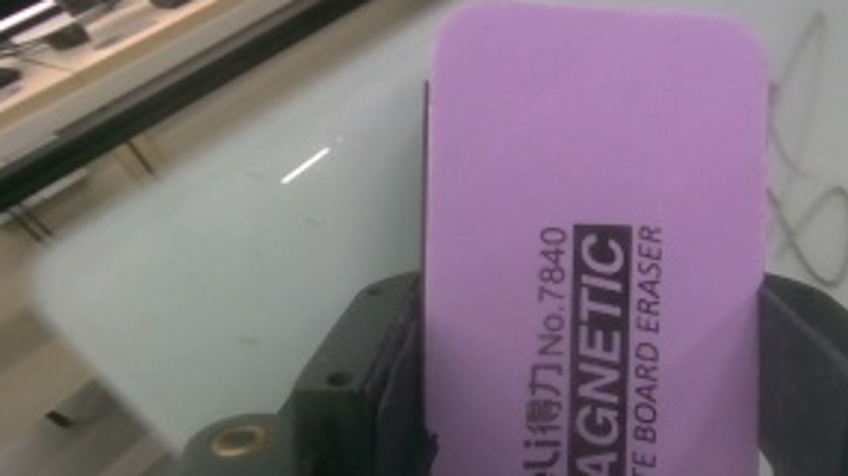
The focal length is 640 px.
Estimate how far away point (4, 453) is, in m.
1.624
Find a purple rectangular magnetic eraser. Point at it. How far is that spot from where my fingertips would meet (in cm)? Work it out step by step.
Where the fingertips would meet: at (578, 323), depth ≈ 11.4 cm
Purple rectangular magnetic eraser: at (598, 104), depth ≈ 8.6 cm
Forward = object depth − fingertip depth = 8.6 − 11.4 = -2.8 cm
Right of the fingertips ≈ 0.0 cm
Down from the fingertips ≈ -3.1 cm
Distance = √(forward² + right² + down²) = √((-2.8)² + 0.0² + (-3.1)²) = 4.2 cm
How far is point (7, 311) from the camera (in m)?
1.149
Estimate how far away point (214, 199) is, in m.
0.098
